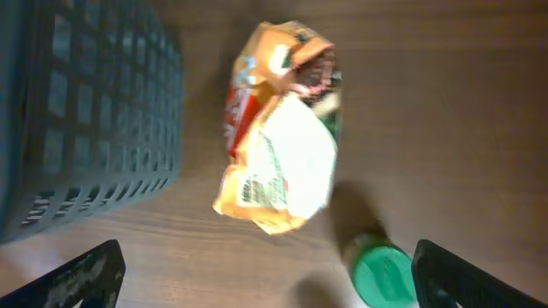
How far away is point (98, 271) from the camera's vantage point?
0.080m

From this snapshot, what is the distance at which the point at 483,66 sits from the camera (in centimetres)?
36.6

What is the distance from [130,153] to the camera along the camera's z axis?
25.0cm

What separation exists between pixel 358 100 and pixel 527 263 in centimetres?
28.8

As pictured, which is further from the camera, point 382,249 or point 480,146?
point 480,146

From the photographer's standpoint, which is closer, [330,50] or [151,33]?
[330,50]

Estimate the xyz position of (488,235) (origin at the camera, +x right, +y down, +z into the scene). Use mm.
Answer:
(273, 104, 346)

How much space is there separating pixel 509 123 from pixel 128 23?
0.455 m

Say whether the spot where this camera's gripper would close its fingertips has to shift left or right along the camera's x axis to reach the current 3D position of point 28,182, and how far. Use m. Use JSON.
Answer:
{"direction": "left", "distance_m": 0.128}

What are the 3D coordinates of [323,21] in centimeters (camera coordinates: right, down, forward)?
(7.5, -18.9, 39.9)

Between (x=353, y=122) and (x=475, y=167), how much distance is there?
0.165 meters

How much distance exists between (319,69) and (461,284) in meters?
0.225

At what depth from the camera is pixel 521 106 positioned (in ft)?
1.169

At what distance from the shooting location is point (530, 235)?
34.1 cm

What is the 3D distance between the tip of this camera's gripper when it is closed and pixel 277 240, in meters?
0.295

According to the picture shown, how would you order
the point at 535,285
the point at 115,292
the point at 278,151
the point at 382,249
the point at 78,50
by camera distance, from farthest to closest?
the point at 535,285
the point at 382,249
the point at 278,151
the point at 78,50
the point at 115,292

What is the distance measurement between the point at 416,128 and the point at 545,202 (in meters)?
0.176

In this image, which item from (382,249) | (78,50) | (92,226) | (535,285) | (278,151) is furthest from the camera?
(92,226)

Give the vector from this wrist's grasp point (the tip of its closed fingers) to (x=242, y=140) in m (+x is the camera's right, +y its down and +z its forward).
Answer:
(-0.025, -0.046, 0.150)

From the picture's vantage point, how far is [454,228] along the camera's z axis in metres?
0.352

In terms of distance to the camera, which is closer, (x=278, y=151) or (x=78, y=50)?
(x=78, y=50)

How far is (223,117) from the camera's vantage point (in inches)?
15.85

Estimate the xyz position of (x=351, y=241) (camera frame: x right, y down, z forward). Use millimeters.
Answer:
(105, 117, 365)

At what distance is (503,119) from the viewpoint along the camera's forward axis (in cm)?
35.7

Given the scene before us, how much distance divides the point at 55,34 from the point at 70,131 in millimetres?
57

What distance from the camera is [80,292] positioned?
0.073 meters

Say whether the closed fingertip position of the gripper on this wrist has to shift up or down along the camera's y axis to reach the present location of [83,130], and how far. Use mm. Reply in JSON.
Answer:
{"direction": "up", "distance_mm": 50}
